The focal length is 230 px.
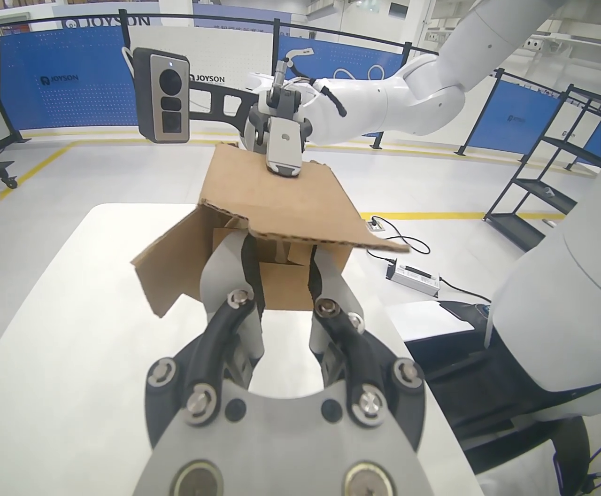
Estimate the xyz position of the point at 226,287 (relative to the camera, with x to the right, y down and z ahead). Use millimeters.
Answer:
(-25, 15, 93)

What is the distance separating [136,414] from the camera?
24.5 cm

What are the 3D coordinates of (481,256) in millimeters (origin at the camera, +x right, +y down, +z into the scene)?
(1381, 31, 1539)

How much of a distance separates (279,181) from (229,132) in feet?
10.039

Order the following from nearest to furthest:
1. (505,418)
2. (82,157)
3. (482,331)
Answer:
1. (505,418)
2. (482,331)
3. (82,157)

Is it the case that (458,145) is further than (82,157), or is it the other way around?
(458,145)

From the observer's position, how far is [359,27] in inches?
140.77

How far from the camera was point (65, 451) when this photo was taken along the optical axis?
205 millimetres

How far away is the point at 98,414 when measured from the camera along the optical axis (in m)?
0.237

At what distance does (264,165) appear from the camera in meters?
0.137

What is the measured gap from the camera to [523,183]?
1591 millimetres

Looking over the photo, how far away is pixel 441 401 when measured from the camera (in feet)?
1.859

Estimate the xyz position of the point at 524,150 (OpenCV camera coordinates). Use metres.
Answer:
(3.665, -1.578, 3.171)

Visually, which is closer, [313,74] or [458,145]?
[313,74]

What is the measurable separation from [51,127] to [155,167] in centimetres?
158.4

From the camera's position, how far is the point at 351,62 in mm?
2357

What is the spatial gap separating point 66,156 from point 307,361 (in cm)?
309.8

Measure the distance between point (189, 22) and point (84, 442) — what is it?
309.6 cm

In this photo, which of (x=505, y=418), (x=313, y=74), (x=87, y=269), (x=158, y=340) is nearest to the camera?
(x=158, y=340)

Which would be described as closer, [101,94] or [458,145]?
[101,94]

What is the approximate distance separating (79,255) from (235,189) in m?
0.474

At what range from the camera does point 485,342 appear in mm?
607

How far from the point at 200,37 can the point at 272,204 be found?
294.8 cm
